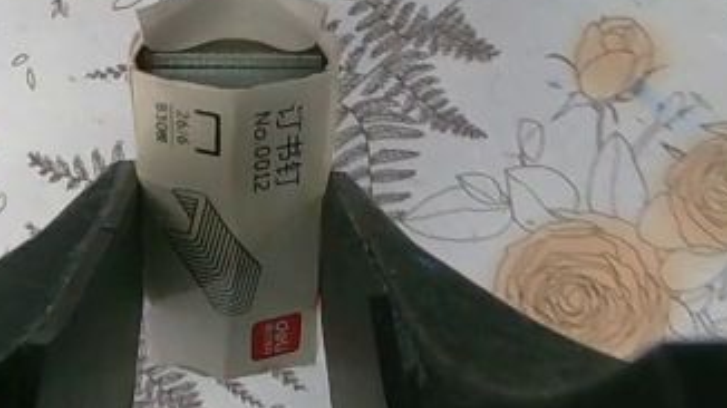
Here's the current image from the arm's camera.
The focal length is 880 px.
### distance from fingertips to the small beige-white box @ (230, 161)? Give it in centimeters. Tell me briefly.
The distance from the fingertips to the small beige-white box @ (230, 161) is 2.7 cm.

